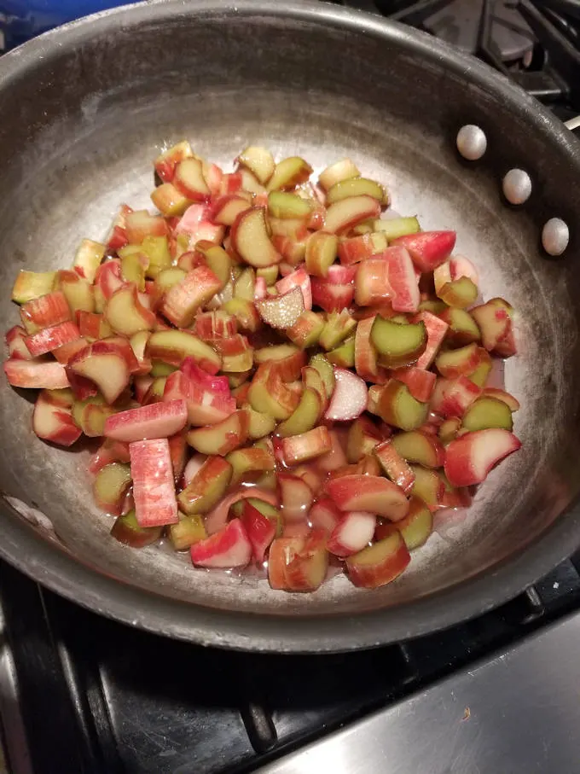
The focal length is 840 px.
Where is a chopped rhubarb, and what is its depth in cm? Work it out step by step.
Location: (223, 548)
Opposite edges: (191, 560), (248, 538)
Size in the image = √((248 - 191)² + (560 - 538)²) = 61 px
Physical size ≈ 2.6 cm
Distance = focal length × physical size / size in the image = 840 × 2.6 / 61 = 35.8 cm
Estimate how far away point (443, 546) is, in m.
0.367
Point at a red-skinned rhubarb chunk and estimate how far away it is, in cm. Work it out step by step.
Location: (153, 483)
Opposite edges: (147, 440), (159, 526)
Size in the image = √((159 - 147)² + (526 - 440)²) = 87 px
Physical size ≈ 3.6 cm
Distance = focal length × physical size / size in the image = 840 × 3.6 / 87 = 34.8 cm
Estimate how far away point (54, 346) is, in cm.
37.9
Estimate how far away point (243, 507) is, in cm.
36.1
